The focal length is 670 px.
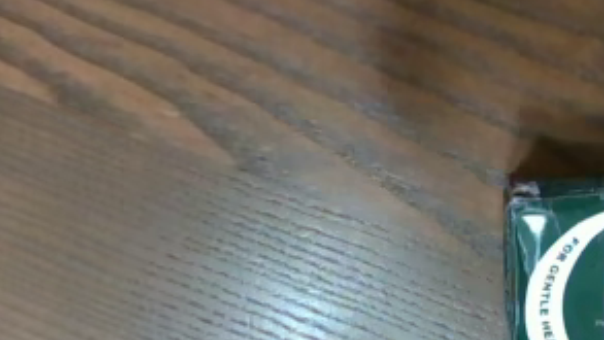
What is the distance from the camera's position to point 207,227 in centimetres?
21.6

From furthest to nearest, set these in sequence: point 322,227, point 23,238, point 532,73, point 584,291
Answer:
point 23,238 → point 322,227 → point 532,73 → point 584,291

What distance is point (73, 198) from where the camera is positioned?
0.741 ft

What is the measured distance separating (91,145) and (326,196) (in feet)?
0.251

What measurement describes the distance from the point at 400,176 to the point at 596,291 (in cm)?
6.5

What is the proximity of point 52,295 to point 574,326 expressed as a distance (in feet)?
0.548

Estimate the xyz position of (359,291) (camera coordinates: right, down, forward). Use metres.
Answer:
(0.018, 0.038, 0.207)

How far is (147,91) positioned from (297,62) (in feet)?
0.158

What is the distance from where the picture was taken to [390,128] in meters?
0.198

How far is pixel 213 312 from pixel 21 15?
0.358ft

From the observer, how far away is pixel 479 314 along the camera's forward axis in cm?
19.8

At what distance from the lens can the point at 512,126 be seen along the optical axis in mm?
189

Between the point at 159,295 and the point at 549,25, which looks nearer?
the point at 549,25

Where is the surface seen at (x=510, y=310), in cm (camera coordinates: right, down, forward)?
(5.8, 3.9, 18.0)

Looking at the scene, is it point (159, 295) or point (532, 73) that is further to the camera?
point (159, 295)

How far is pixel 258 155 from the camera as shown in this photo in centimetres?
20.9

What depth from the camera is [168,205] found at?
8.60 inches

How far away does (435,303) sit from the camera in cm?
20.1

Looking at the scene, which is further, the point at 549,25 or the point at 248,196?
the point at 248,196

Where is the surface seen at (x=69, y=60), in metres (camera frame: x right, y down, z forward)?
(-0.071, -0.033, 0.220)

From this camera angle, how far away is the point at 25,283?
0.234 m

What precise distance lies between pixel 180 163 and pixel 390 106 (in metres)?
0.068

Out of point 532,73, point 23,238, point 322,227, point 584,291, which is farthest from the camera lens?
point 23,238
